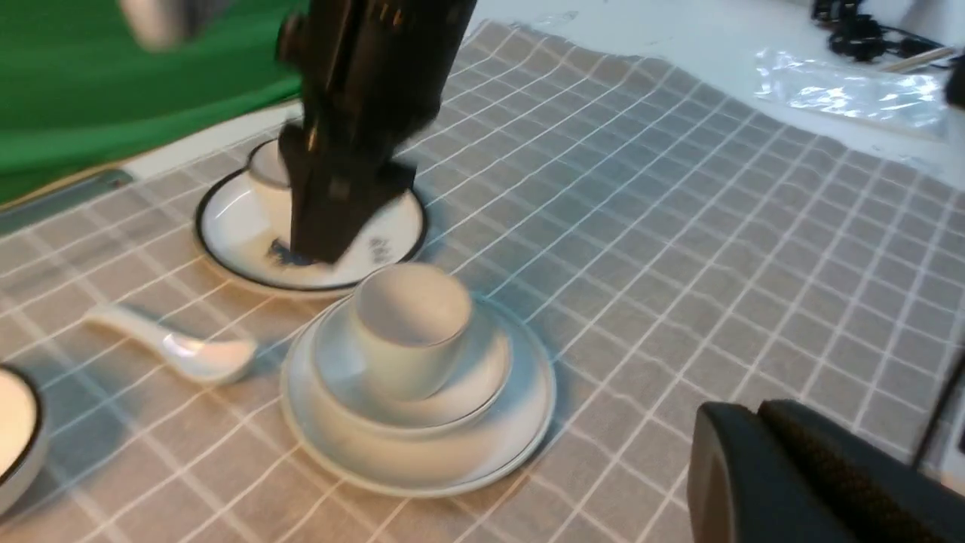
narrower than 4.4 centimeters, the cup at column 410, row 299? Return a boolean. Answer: false
